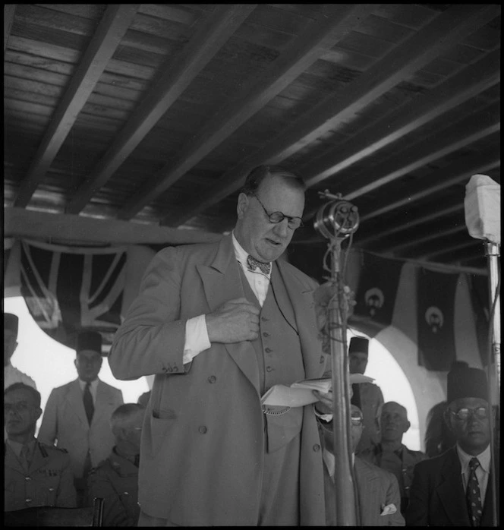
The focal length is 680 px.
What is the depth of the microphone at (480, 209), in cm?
218.6
